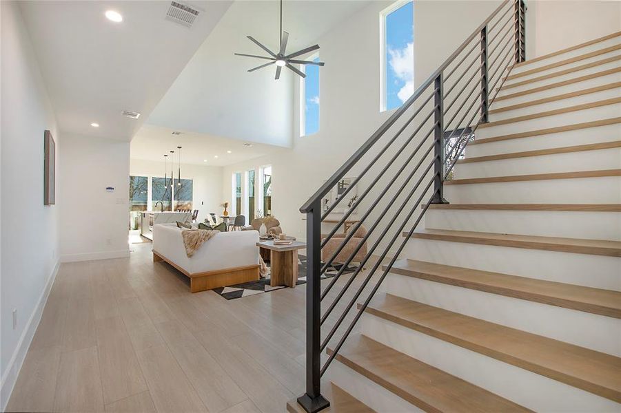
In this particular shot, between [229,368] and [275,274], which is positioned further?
[275,274]

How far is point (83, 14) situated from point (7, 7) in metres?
0.42

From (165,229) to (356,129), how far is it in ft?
14.9

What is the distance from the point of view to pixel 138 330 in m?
2.52

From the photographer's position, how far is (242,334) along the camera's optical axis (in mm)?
2445

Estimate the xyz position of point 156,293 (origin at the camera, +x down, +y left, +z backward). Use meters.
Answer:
(1.09, 1.91, -3.57)

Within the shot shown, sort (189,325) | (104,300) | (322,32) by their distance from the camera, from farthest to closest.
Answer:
(322,32) → (104,300) → (189,325)

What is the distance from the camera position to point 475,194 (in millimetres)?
2057

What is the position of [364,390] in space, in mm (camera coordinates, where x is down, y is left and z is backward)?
(892, -263, -1390)

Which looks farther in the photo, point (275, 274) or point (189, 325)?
point (275, 274)

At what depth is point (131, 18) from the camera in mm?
2203

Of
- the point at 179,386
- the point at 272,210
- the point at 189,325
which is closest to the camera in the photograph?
the point at 179,386

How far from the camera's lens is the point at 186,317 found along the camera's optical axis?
281cm

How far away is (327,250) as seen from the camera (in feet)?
17.0

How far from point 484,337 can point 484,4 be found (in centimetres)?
516

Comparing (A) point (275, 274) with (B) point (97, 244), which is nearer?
(A) point (275, 274)

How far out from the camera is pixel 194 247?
3623mm

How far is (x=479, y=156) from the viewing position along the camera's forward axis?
2.32 m

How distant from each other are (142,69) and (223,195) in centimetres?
1022

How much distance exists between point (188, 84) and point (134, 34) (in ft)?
15.8

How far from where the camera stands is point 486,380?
118 centimetres

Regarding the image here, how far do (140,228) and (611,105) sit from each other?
11416mm

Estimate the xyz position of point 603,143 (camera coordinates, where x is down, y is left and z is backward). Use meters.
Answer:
(-0.36, -1.69, -1.66)
